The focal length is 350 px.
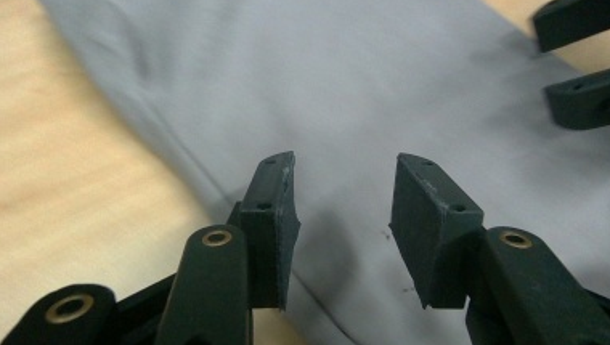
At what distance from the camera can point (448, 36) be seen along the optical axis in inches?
8.38

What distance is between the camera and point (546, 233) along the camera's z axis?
140 mm

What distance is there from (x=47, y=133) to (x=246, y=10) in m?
0.122

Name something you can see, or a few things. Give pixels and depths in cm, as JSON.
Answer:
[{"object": "grey garment", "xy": [358, 92], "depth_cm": 18.2}]

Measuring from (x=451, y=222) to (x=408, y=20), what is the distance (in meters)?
0.186

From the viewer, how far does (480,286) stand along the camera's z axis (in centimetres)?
6.7

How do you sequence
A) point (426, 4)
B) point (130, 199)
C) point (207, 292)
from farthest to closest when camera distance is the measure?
point (426, 4) → point (130, 199) → point (207, 292)

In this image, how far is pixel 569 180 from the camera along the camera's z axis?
0.160 metres

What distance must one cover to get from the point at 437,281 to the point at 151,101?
0.142 metres

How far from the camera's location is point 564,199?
0.505 ft

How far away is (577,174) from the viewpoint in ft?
0.529

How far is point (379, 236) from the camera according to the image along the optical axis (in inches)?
5.18

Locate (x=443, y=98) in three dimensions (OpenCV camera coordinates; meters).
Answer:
(0.074, -0.040, 0.185)

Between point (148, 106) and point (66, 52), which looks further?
point (66, 52)

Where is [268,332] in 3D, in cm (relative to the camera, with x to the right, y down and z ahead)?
(-1.3, 5.6, 12.1)

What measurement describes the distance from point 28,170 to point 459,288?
16.8 cm

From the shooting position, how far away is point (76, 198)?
0.142 meters
